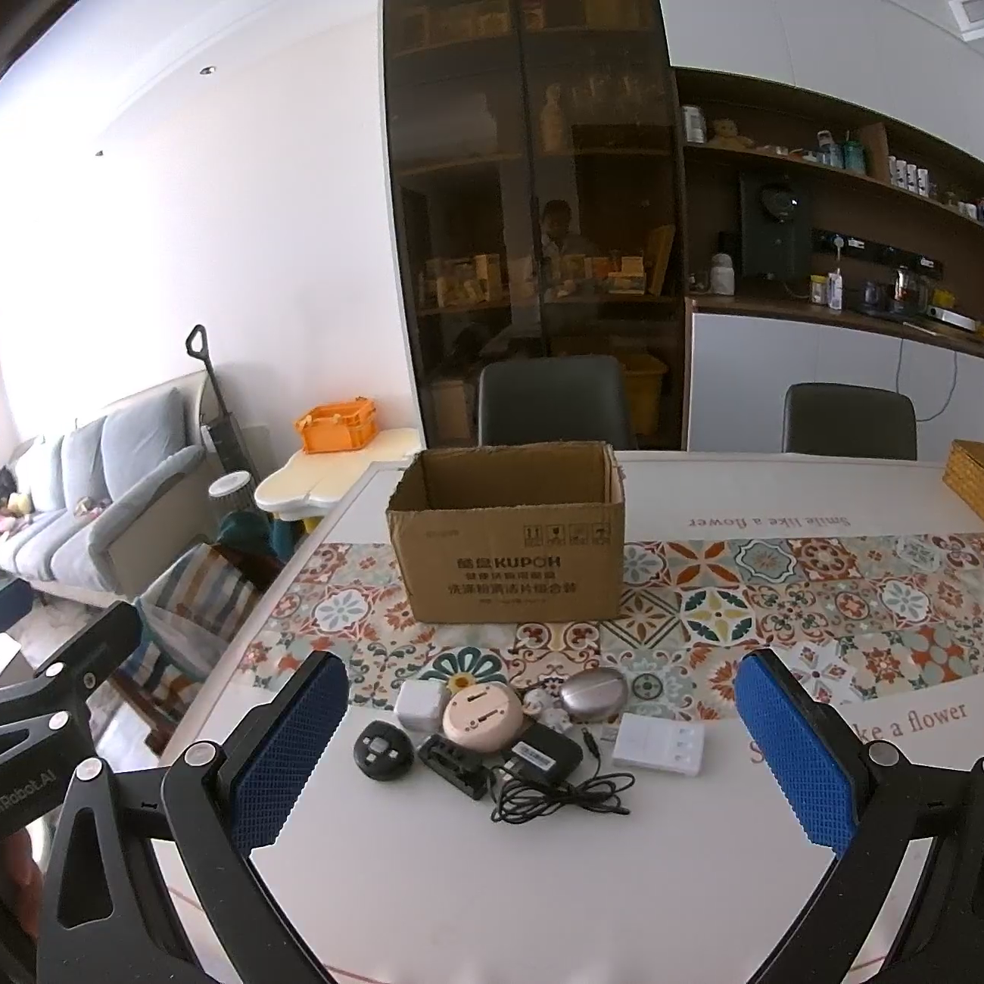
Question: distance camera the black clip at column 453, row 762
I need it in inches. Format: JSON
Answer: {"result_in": 12.8}

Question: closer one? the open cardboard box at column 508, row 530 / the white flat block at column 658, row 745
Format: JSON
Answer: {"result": "white flat block"}

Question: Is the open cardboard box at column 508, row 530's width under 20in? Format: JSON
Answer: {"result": true}

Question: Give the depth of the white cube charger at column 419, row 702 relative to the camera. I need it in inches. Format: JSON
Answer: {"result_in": 15.4}

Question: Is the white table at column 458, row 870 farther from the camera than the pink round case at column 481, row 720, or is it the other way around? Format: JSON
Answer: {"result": "pink round case"}

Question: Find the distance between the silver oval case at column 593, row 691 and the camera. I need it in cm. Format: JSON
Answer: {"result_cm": 39.4}

